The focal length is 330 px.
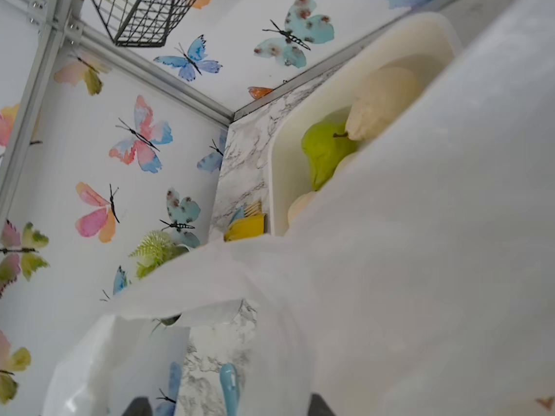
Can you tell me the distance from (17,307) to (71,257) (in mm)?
118

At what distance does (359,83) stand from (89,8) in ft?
1.540

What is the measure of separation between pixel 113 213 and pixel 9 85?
10.79 inches

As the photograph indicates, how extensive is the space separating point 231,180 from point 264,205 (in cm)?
13.3

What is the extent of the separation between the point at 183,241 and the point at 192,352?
22.9 centimetres

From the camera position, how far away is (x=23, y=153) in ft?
1.599

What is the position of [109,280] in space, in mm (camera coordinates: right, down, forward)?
(-338, 137, 601)

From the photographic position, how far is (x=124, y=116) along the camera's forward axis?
0.648 m

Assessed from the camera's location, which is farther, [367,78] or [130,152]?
[130,152]

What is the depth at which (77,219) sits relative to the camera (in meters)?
0.569

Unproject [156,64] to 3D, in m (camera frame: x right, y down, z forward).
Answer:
(-0.255, -0.278, 0.665)

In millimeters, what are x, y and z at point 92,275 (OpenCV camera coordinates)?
(-362, 123, 578)

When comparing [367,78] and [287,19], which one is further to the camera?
[287,19]

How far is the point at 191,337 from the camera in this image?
0.638m

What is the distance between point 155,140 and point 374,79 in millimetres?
473

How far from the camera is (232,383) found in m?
0.473

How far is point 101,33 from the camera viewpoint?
589 mm

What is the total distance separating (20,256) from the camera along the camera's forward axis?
1.636 feet

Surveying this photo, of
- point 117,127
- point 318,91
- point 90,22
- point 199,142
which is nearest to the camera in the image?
point 318,91

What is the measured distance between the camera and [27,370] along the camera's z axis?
1.597ft

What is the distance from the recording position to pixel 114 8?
53.5cm

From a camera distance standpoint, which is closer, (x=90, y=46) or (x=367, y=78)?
(x=367, y=78)

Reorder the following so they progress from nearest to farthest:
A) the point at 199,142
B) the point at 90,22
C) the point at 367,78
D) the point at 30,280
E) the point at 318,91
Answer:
the point at 367,78 → the point at 318,91 → the point at 30,280 → the point at 90,22 → the point at 199,142
